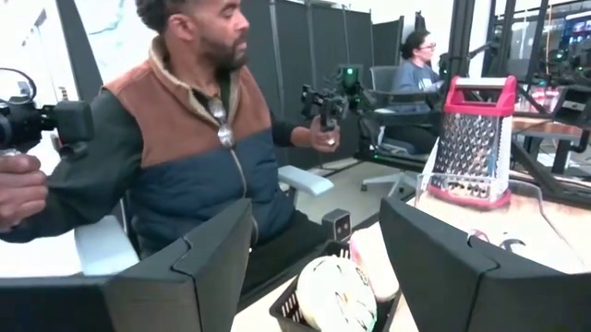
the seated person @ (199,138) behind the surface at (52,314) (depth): 571 millimeters
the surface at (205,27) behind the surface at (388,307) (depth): 227 millimeters
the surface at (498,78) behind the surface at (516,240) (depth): 125 millimeters
